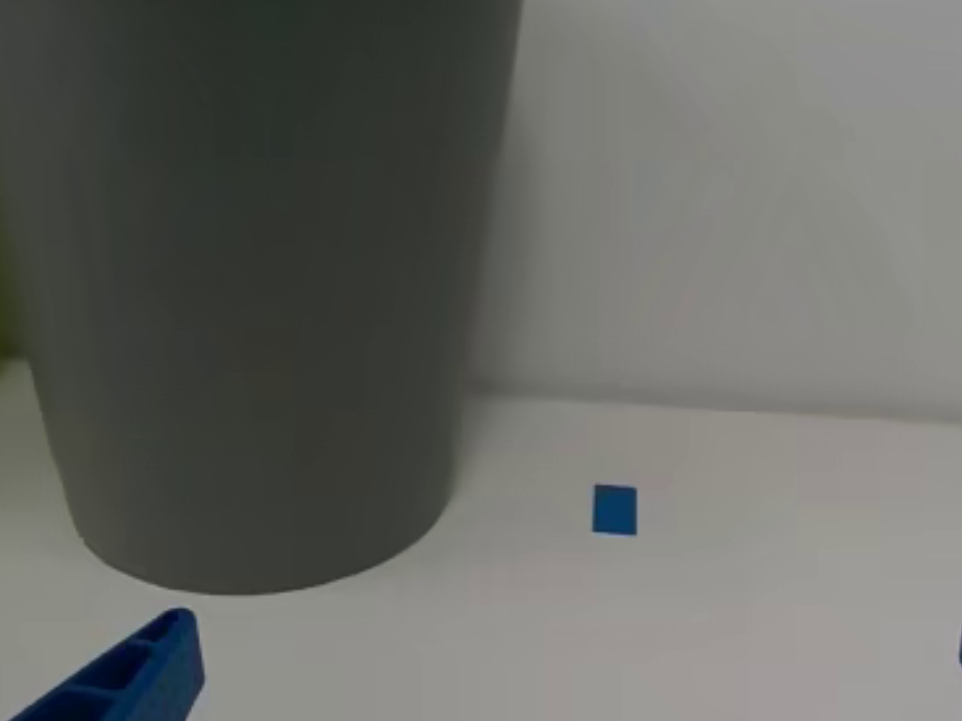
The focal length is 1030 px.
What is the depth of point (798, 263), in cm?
51.7
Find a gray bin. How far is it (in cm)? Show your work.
Position in the image: (245, 276)
Opposite edges: (5, 243), (482, 262)
Size in the image = sqrt((482 - 5)**2 + (262 - 243)**2) = 477 px
Actual size ~ 15.9 cm
Distance from the camera = focal length * actual size / size in the image = 1030 * 15.9 / 477 = 34.3 cm
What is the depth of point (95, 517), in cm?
37.5
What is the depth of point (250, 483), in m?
0.353
